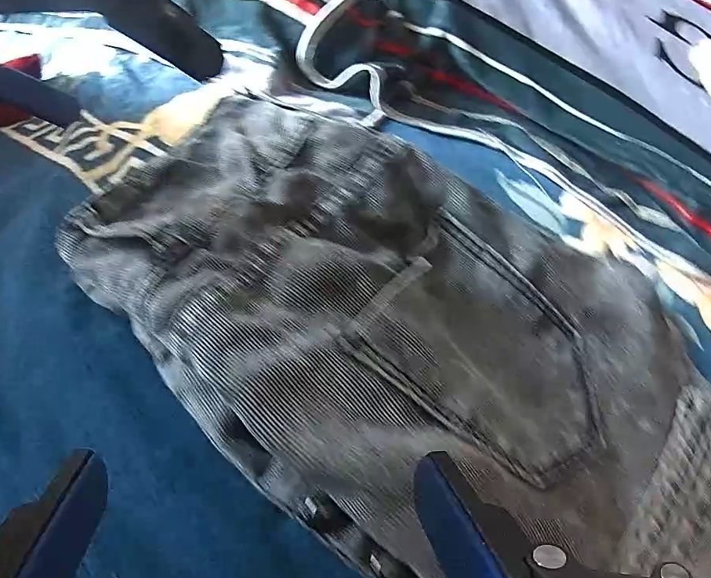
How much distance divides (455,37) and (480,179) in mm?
153

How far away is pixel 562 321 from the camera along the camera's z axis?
0.228 meters

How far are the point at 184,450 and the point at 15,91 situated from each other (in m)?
0.184

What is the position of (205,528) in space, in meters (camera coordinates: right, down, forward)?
(-0.050, 0.084, 0.147)

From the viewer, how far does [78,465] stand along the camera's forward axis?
0.288 feet

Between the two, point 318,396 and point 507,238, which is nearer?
point 318,396

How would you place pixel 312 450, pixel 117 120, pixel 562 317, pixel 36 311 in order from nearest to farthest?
pixel 312 450 → pixel 36 311 → pixel 562 317 → pixel 117 120

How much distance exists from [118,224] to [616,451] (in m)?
0.249

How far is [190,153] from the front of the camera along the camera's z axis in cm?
23.8

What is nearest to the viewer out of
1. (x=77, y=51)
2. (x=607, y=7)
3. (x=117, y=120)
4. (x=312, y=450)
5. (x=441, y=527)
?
(x=441, y=527)

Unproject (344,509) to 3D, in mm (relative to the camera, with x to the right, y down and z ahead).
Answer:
(-1, 69, 141)

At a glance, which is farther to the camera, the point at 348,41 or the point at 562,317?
the point at 348,41

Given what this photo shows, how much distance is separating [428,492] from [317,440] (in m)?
0.047

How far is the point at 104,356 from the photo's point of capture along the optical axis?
188 millimetres

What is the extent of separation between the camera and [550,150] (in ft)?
1.189

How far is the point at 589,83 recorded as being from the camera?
370 mm

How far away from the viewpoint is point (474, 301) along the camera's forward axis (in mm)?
225

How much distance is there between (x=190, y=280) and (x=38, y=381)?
8.5 centimetres

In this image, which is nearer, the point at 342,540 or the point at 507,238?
the point at 342,540

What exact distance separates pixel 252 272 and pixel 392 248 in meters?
0.072

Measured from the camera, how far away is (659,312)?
248mm

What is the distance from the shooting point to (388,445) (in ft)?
0.493

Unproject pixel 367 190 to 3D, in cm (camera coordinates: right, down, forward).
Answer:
(0.7, -4.8, 23.1)
